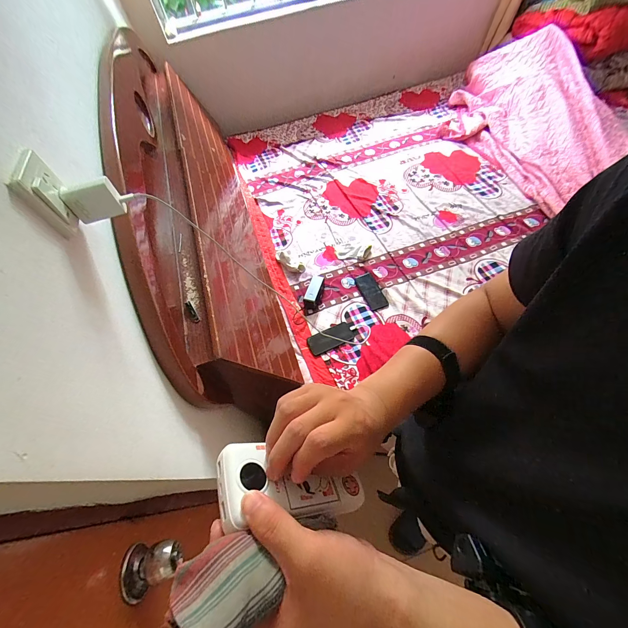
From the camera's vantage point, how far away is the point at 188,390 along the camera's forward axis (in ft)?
1.893

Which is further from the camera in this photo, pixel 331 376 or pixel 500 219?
pixel 500 219

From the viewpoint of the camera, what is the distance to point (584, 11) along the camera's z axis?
1.695 m

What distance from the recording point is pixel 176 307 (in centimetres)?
68.0

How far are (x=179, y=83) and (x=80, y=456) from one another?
1726 mm

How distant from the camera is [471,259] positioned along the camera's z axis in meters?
1.174

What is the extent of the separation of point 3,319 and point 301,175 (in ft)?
4.867

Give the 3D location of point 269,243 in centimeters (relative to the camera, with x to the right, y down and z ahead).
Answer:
(-20.2, -32.5, 129.3)

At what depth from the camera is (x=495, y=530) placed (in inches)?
10.68

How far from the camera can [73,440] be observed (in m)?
0.299

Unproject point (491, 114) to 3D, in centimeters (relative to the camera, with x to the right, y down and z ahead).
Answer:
(102.5, -115.5, 163.4)

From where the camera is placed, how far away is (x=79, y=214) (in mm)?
413

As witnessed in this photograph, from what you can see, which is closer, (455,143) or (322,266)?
(322,266)

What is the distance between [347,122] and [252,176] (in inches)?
27.72

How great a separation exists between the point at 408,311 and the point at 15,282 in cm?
102.0

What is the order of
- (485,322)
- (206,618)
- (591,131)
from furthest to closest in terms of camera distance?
(591,131) > (485,322) > (206,618)

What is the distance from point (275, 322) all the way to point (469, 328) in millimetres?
757

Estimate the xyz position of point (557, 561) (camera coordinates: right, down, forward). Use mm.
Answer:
(206, 210, 240)

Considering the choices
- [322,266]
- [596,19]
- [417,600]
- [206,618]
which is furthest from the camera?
[596,19]

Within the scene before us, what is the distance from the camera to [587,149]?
1289 millimetres

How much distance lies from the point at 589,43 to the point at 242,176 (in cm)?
219.9

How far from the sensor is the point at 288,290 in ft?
3.746

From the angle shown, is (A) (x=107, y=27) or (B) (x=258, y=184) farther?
(B) (x=258, y=184)
